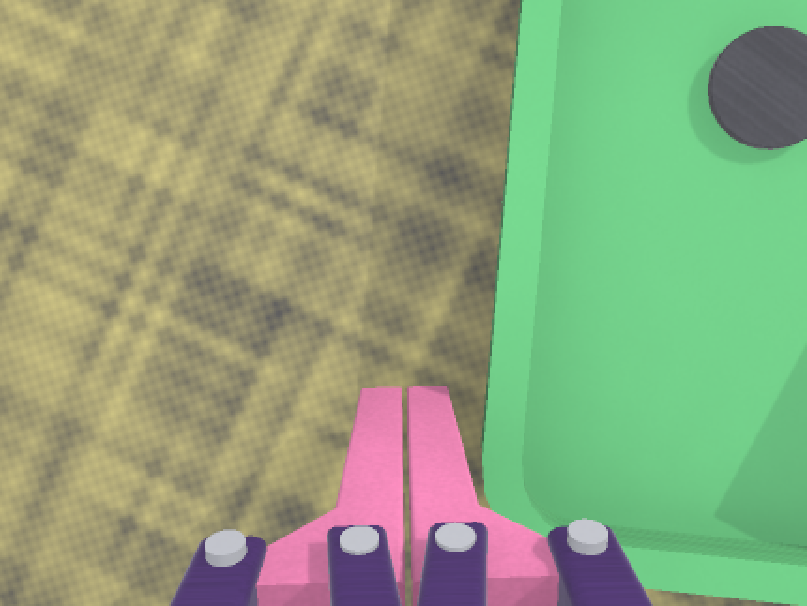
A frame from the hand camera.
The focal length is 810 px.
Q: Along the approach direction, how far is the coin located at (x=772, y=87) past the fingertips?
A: Approx. 1.2 centimetres.
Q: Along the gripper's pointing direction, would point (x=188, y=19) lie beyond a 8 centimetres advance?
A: No.
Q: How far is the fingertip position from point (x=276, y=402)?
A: 2.4 centimetres from the fingertips.
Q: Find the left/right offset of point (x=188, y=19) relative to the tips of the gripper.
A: Maybe 3.7 centimetres to the left.
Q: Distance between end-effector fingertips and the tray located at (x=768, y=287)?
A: Something like 6.4 centimetres.
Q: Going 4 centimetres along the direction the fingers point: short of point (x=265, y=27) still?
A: No.
